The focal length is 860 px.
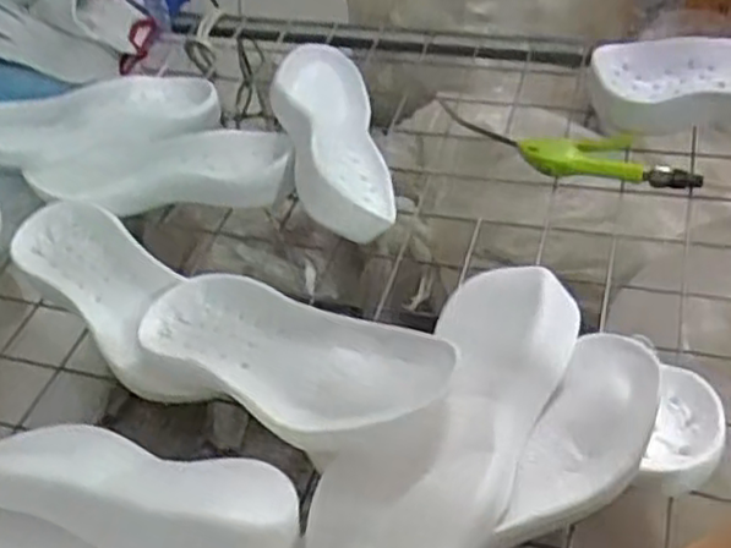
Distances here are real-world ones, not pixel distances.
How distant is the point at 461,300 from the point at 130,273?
32.2 centimetres

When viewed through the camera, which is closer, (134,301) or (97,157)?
(134,301)

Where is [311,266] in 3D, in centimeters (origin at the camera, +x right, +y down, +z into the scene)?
(-9.8, -1.4, 156.1)

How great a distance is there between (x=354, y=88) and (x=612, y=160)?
316 mm

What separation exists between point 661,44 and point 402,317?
2.125 feet

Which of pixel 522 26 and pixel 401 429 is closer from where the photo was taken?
pixel 401 429

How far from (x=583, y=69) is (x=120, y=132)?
55.6 centimetres

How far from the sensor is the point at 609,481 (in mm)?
548

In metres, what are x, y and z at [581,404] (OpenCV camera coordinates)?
(0.148, 0.090, 0.595)

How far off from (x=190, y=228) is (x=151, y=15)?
532 mm

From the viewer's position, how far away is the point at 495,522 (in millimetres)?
532

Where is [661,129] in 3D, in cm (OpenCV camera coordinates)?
(30.0, -14.7, 87.9)

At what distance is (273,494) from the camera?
569mm

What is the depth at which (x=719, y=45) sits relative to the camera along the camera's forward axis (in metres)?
0.890

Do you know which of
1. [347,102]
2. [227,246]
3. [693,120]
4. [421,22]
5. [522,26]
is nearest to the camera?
[693,120]

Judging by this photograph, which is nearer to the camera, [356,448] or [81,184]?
[356,448]

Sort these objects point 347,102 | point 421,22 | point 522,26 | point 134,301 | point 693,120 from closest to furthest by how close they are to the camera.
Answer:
1. point 134,301
2. point 693,120
3. point 347,102
4. point 421,22
5. point 522,26

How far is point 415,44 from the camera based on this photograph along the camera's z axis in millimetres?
1094

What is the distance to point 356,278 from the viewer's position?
1564 millimetres

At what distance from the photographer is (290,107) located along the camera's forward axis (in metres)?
0.915

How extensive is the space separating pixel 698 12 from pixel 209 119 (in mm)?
1186

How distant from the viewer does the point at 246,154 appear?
915 millimetres

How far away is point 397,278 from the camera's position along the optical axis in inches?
57.58
